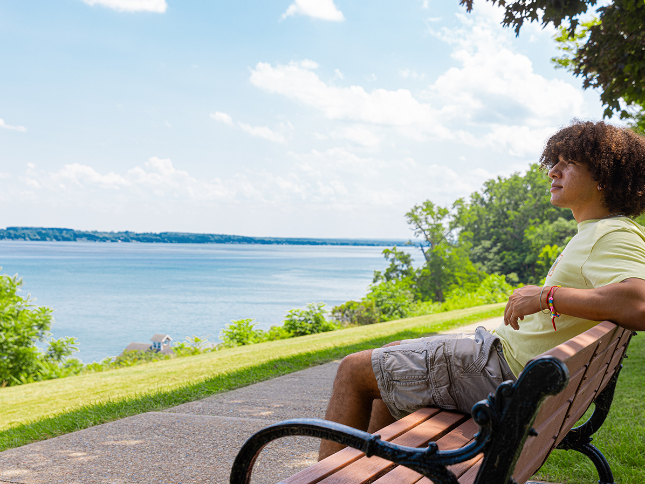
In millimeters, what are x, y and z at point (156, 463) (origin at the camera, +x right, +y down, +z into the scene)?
(-1033, 1373, 3350)

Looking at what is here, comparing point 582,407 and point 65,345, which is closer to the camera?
point 582,407

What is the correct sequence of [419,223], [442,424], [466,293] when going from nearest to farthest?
[442,424] < [466,293] < [419,223]

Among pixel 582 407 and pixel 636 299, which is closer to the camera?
pixel 636 299

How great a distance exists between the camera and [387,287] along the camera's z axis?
2011 centimetres

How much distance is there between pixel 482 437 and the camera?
1308mm

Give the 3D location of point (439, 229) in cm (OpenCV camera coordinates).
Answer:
(838, -92, 3927)

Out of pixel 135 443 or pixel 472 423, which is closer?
pixel 472 423

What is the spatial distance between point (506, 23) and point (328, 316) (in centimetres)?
1299

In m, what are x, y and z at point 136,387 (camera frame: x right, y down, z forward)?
(-2.35, 1.84, 6.80)

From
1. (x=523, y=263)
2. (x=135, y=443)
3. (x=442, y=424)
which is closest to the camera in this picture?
(x=442, y=424)

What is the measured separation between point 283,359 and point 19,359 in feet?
33.3

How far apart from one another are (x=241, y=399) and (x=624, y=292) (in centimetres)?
407

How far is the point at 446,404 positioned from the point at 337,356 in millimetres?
5436

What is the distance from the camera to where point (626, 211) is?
2.25 metres

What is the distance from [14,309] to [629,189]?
15.6 meters

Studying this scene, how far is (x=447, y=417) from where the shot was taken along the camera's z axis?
215cm

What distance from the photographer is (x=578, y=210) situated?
7.48 ft

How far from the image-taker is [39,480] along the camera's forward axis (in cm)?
312

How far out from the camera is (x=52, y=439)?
3970 mm

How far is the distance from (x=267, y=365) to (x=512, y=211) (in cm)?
6300

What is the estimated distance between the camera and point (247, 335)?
13723 millimetres

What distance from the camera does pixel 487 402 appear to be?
4.16ft
